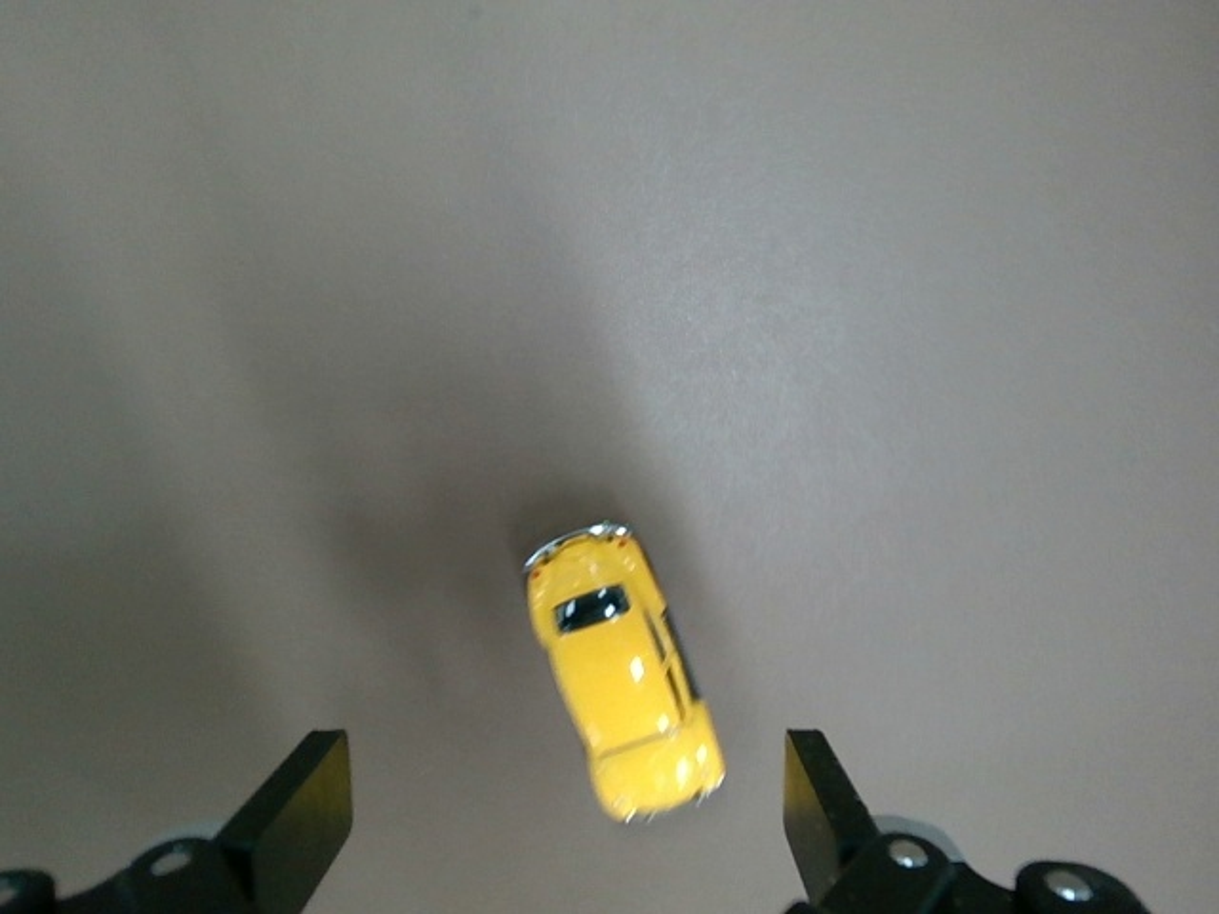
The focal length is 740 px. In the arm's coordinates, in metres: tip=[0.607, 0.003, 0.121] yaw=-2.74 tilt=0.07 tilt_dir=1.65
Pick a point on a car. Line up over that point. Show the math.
Car: at (621, 671)
Going straight down, the gripper lands at: (589, 615)
Offset right in the image ≈ 0.010 m
Offset up in the image ≈ -0.020 m
Image right, in the arm's axes = (cos(yaw), sin(yaw)) = (cos(-2.74), sin(-2.74)) = (-0.920, -0.391)
Image up, in the arm's axes = (-sin(yaw), cos(yaw)) = (0.391, -0.920)
Move = offset right × image right + offset up × image up = 0.010 × (-0.920, -0.391) + (-0.020) × (0.391, -0.920) = (-0.017, 0.014) m
Goal = tip + move = (0.607, 0.003) + (-0.017, 0.014) = (0.590, 0.017) m
Distance to move = √((-0.017)² + 0.014²) = 0.022 m
Lined up to begin with (within 0.02 m)? 0.022 ≥ 0.02, so no
